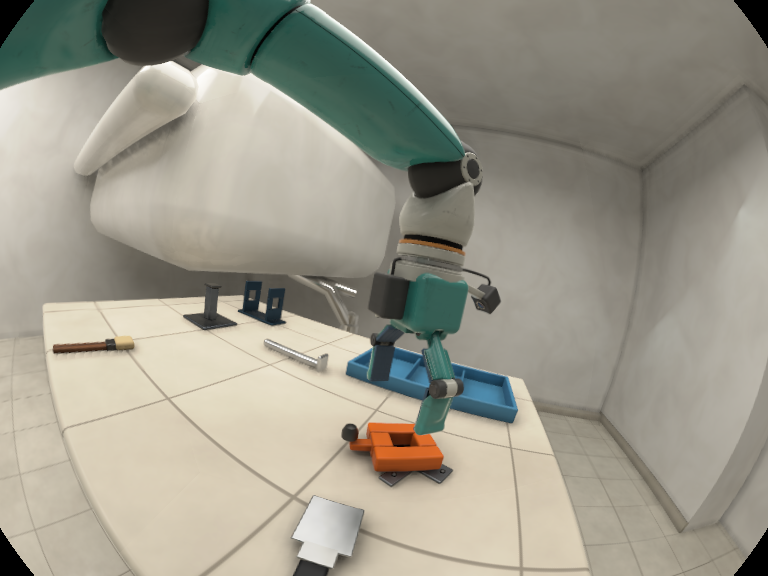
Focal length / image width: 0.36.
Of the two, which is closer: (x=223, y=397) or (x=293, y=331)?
(x=223, y=397)

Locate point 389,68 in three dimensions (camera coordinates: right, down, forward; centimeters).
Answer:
(0.4, -15.9, 15.3)

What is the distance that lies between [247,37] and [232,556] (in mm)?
335

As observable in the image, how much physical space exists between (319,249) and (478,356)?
1.811 metres

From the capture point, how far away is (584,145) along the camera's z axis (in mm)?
1900

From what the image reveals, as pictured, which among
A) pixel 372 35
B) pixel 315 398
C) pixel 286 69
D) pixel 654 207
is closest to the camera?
pixel 286 69

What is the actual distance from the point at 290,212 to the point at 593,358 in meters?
2.742

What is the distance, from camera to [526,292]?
2.240 meters

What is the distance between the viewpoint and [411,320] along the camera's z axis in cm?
21.7

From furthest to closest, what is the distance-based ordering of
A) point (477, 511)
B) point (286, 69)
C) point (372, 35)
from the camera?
point (372, 35) > point (477, 511) > point (286, 69)

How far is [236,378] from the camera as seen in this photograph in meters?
0.347

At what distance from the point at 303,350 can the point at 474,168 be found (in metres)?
0.466

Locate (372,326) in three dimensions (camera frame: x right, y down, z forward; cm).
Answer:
(-11.6, 38.8, 273.1)

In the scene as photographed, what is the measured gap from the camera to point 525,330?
2243 mm

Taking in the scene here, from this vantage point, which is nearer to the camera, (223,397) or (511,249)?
(223,397)

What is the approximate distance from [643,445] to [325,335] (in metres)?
2.341

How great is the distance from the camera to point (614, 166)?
1.865 metres

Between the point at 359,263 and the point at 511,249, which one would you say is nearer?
the point at 359,263

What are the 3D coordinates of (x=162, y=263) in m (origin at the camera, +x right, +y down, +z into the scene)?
(-2.195, -0.243, 2.076)

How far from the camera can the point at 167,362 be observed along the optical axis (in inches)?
12.32

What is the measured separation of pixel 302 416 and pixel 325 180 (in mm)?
1115

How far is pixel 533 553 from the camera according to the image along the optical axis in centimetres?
12.5

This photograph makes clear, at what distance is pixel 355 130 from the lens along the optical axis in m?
0.179
